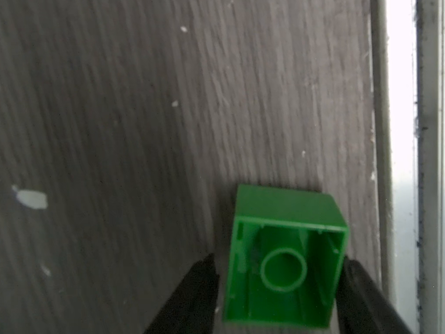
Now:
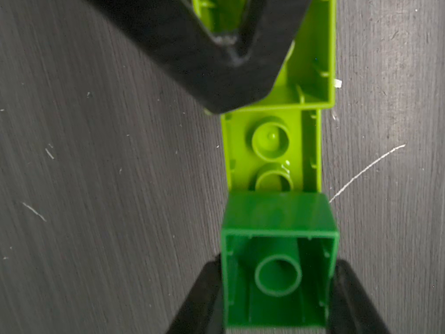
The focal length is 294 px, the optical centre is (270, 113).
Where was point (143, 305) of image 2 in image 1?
out of view
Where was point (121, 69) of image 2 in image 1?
out of view
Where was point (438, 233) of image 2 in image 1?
out of view
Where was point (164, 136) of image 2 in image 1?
out of view
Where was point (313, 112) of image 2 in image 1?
moved
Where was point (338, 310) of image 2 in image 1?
on the gripper
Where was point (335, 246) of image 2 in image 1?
moved
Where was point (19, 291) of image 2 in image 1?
out of view
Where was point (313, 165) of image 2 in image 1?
moved
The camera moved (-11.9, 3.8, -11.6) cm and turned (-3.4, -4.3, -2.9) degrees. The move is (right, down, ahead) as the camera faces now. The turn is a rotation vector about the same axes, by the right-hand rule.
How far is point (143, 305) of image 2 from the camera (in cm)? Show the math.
Same point in image 1: out of view, so can't triangulate
Depth ≈ 26.8 cm
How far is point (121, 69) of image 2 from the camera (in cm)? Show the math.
Same point in image 1: out of view, so can't triangulate
Depth ≈ 21.6 cm
